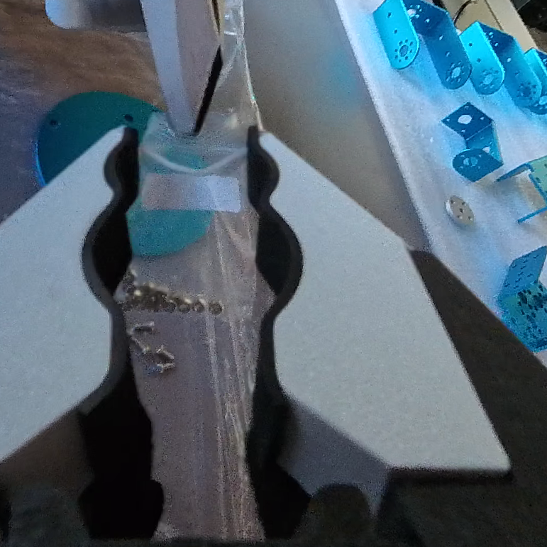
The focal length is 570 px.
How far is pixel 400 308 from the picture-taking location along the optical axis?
8.8 centimetres

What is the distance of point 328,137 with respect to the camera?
1.073 ft

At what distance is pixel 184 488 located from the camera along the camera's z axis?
194 millimetres

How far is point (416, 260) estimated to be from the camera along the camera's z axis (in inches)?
3.81

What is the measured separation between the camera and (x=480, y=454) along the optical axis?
71mm

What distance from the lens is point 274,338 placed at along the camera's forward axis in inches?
3.21

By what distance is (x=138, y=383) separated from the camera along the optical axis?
0.647 ft
